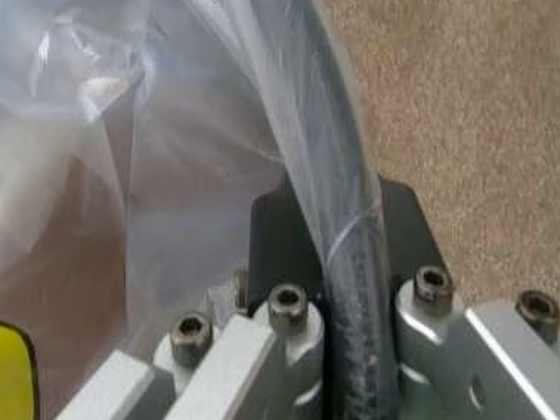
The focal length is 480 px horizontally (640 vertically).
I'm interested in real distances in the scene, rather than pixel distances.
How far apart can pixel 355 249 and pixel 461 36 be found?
37.1cm

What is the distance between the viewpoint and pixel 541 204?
35.9cm

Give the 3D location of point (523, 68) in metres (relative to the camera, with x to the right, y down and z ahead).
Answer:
(0.197, -0.086, 0.385)

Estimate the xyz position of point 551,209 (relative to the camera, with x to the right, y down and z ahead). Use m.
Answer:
(0.200, -0.001, 0.355)

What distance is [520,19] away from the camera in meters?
0.393

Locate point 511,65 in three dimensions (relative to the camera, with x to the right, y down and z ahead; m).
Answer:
(0.190, -0.089, 0.390)

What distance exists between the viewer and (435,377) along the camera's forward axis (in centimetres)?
9.4

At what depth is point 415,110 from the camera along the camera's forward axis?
42.6 cm

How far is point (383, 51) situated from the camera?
0.452 metres

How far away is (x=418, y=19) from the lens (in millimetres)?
440

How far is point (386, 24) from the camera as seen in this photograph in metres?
0.455

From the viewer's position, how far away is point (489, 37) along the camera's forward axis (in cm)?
40.4

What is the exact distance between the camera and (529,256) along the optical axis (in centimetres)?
35.6
